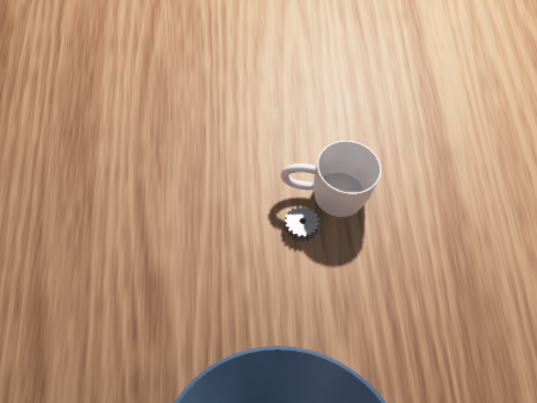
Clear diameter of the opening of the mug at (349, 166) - 0.072 m
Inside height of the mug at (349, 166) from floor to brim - 0.059 m
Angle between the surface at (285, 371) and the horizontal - 44 deg
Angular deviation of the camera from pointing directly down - 32 deg
